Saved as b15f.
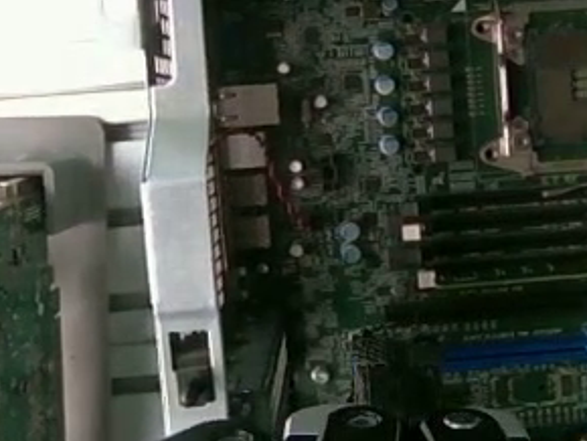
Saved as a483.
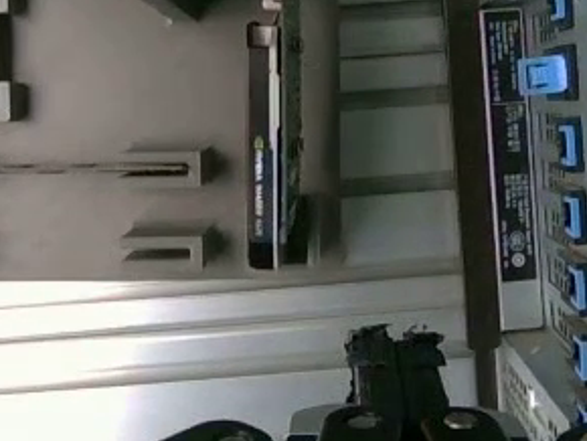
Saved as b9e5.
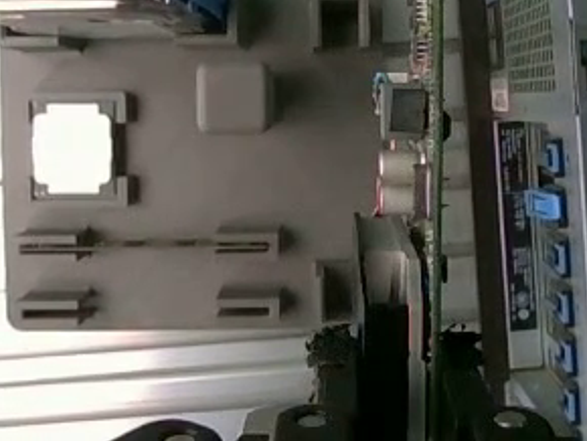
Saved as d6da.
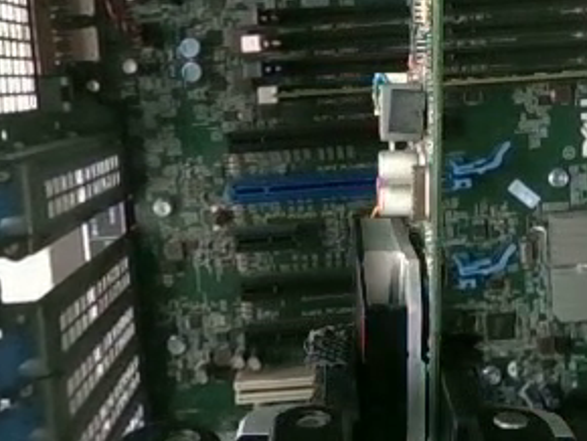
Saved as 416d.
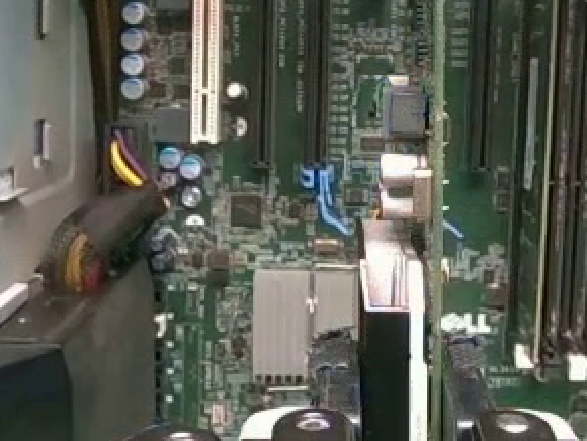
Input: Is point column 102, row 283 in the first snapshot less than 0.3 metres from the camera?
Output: no
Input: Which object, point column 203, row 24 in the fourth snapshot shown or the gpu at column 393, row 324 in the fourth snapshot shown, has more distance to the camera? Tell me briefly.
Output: Point column 203, row 24 in the fourth snapshot shown is further away.
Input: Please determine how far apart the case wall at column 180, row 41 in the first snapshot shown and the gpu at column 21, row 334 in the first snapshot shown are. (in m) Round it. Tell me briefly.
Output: 0.17 metres or so.
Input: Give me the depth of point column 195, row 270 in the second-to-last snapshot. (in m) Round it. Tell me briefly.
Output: Maybe 0.34 metres.
